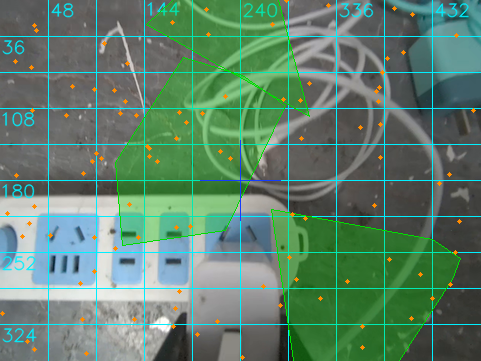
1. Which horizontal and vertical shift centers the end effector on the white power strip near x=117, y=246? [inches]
2.3 left; 0.0 up
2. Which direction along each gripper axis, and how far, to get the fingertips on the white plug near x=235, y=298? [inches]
0.0 right; 1.0 up; 0.4 back
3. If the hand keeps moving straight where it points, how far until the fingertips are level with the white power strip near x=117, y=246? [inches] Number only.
1.6
